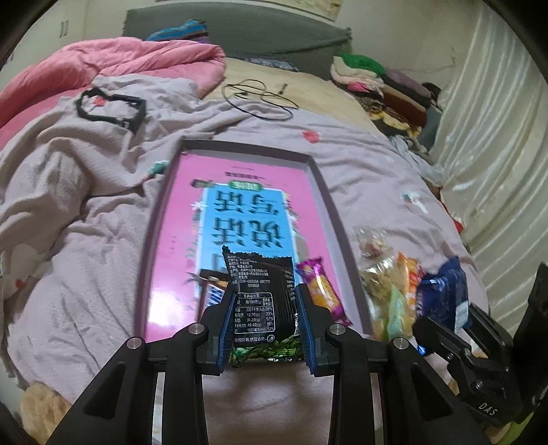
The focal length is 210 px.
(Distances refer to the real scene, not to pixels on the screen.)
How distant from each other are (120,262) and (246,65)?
4.993 ft

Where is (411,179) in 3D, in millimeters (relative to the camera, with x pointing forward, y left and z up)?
(494, -407, 158)

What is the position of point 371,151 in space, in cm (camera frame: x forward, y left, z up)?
(53.8, -30.0, 24.6)

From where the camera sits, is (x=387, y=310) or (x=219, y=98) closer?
(x=387, y=310)

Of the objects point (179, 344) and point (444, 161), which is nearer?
point (179, 344)

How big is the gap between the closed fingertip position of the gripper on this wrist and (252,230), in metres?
0.135

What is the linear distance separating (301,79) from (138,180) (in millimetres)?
1396

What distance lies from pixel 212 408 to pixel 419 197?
0.590 m

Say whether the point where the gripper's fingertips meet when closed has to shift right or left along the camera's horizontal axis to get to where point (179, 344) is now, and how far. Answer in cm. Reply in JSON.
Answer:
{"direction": "left", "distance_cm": 3.4}

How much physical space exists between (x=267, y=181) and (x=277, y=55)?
1.848 meters

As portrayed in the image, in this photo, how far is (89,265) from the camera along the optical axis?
172 millimetres

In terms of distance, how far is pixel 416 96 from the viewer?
1.212 metres

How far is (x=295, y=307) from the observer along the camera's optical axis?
0.372ft

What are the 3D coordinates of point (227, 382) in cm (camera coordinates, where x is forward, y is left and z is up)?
(15.0, 3.7, -13.0)

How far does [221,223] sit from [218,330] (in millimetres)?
185

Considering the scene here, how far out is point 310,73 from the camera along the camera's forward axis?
1.513 metres

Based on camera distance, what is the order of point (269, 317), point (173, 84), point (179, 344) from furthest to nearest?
point (173, 84) → point (269, 317) → point (179, 344)

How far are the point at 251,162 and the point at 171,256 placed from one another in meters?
0.204

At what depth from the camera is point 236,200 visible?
0.281m

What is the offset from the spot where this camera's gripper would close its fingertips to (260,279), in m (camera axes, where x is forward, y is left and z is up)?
(-0.019, 0.004, 0.011)

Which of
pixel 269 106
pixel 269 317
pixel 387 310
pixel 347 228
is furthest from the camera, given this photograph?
pixel 269 106

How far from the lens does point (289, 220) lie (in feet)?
0.929

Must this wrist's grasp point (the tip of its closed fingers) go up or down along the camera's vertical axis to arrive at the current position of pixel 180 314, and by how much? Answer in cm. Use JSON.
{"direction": "down", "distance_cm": 4.0}

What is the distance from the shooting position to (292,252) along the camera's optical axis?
0.253 m

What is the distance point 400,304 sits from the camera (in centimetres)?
22.2

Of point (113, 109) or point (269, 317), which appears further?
point (113, 109)

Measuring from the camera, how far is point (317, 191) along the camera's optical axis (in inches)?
12.74
